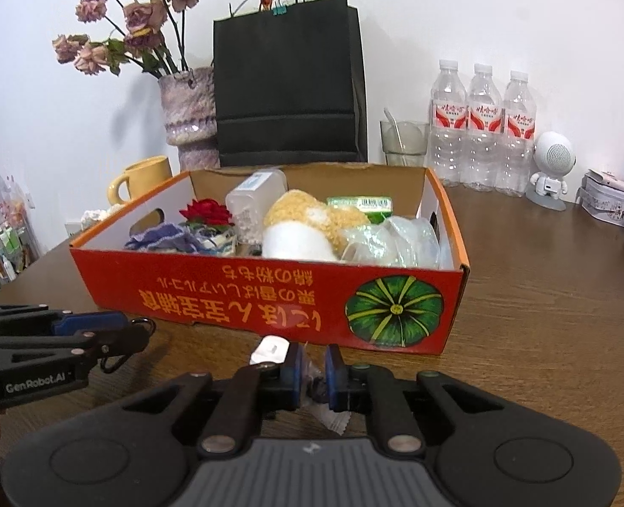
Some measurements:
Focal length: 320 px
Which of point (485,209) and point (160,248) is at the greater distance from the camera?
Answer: Point (485,209).
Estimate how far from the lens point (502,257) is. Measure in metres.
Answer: About 0.300 meters.
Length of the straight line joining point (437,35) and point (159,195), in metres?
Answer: About 0.515 meters.
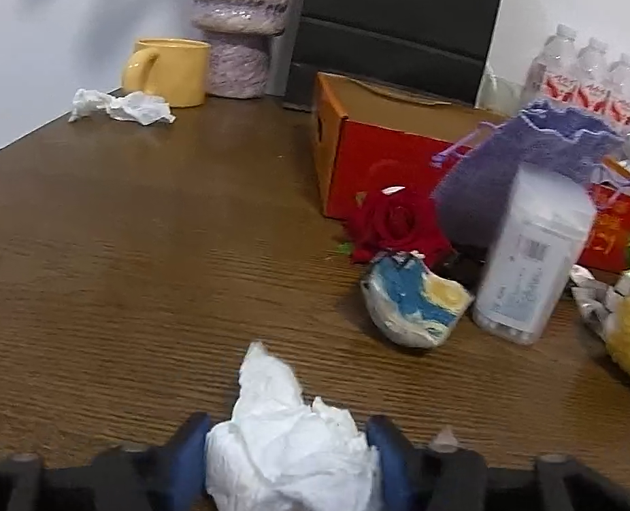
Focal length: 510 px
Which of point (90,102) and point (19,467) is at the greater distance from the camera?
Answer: Point (90,102).
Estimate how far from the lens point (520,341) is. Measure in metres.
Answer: About 0.253 meters.
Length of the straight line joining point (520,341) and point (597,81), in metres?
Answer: About 0.637 meters.
